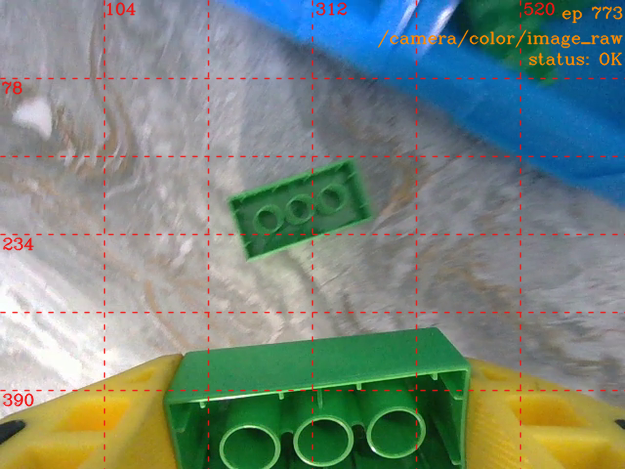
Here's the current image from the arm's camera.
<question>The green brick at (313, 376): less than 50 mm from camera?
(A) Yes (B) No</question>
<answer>(B)</answer>
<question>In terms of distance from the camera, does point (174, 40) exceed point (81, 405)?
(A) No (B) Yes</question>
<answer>(B)</answer>
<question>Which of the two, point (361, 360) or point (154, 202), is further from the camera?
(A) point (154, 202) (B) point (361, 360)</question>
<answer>(A)</answer>
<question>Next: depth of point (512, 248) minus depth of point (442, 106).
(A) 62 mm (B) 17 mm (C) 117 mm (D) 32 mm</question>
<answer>(D)</answer>
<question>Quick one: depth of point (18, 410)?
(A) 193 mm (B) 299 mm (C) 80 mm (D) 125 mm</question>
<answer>(A)</answer>
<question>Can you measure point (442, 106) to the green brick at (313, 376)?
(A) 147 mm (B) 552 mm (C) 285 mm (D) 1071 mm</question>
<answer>(A)</answer>
